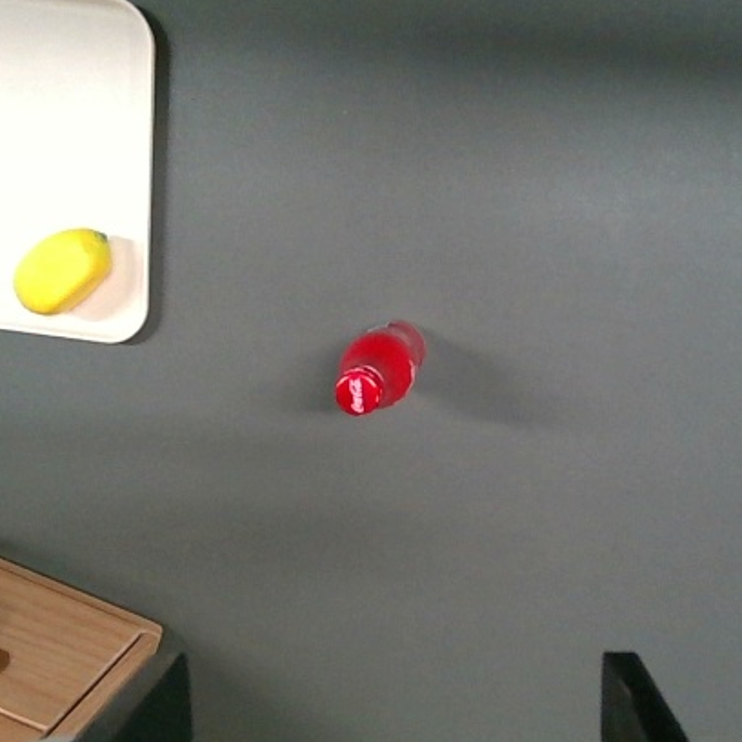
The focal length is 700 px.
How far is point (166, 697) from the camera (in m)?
0.129
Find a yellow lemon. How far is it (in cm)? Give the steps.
Position in the image: (62, 270)
Endpoints: (22, 303), (104, 234)
Size in the image = √((104 − 22)² + (303 − 234)²) = 107 px
Physical size ≈ 8.2 cm
Distance = focal length × physical size ÷ size in the image = 700 × 8.2 ÷ 107 = 53.6 cm
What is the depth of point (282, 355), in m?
0.591
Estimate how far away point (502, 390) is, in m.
0.591
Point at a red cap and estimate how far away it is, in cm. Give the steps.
Position in the image: (360, 386)
Endpoints: (360, 368), (360, 415)
Size in the image = 415 − 368 = 47 px
Physical size ≈ 2.9 cm
Distance = focal length × physical size ÷ size in the image = 700 × 2.9 ÷ 47 = 43.2 cm
